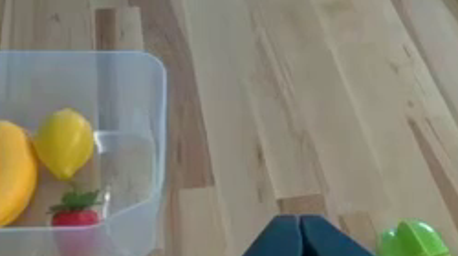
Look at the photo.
<question>width of the yellow lemon at column 66, row 145?</question>
<answer>4.8 cm</answer>
<question>Estimate depth: the yellow lemon at column 66, row 145.</question>
<answer>43.9 cm</answer>
<question>Depth of the yellow banana at column 4, row 174 from the viewer?</question>
<answer>42.3 cm</answer>
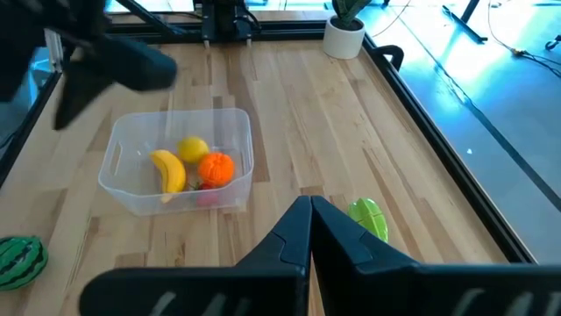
<question>width of the lemon at column 194, row 148?</question>
<answer>5.1 cm</answer>
<question>Estimate depth: the tupperware at column 176, row 171.</question>
<answer>42.4 cm</answer>
<question>Depth of the lemon at column 194, row 148 from the viewer?</question>
<answer>44.8 cm</answer>
